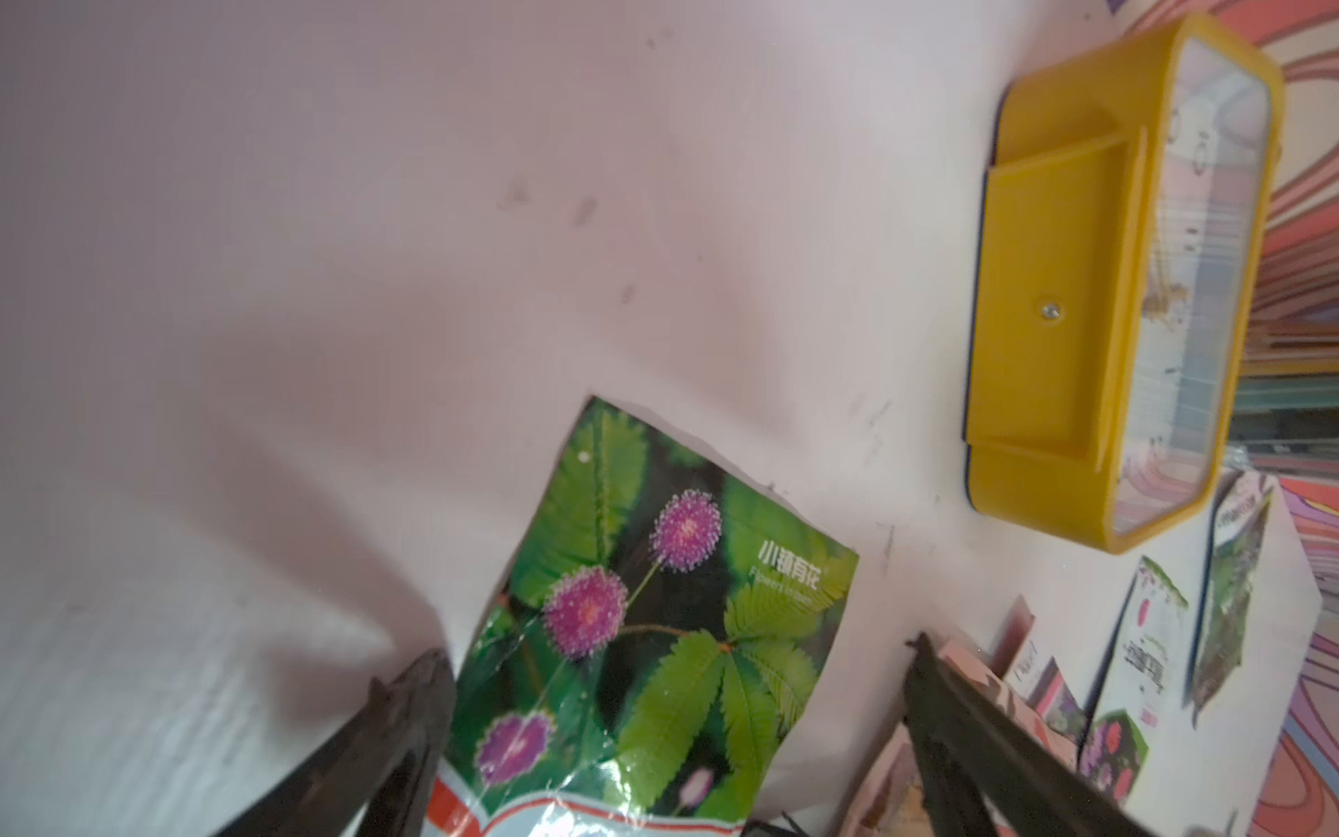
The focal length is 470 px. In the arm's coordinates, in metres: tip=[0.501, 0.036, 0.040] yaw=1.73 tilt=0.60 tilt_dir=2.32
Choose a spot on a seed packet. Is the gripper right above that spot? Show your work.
Seed packet: at (639, 672)
Spot straight below the gripper: (627, 620)
Error right in the image: about 0.003 m
Error up in the image: about -0.014 m
Image right, in the arm's axes = (cos(yaw), sin(yaw)) = (cos(1.73), sin(1.73)) = (-0.159, 0.987)
Image up, in the arm's axes = (-sin(yaw), cos(yaw)) = (-0.987, -0.159)
Move = error right * image right + error up * image up = 0.003 * (-0.159, 0.987) + (-0.014) * (-0.987, -0.159) = (0.013, 0.005) m
Goal = tip + move = (0.501, 0.036) + (0.013, 0.005) = (0.514, 0.041) m
Distance to move = sqrt(0.013^2 + 0.005^2) = 0.014 m
Lined up (within 0.02 m)? 0.014 < 0.02, so yes
